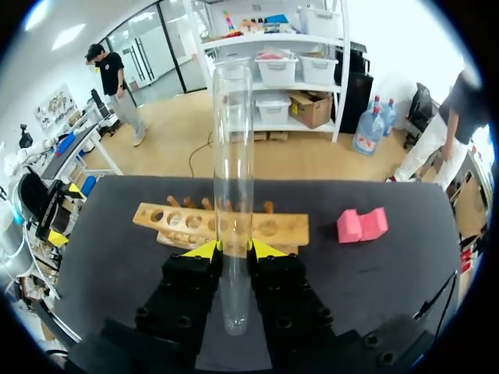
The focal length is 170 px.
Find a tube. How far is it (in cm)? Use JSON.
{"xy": [232, 79], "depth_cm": 8.0}
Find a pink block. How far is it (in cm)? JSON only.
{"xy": [348, 222], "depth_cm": 20.5}
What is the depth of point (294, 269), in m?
0.070
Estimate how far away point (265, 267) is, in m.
0.072
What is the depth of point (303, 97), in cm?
122.2
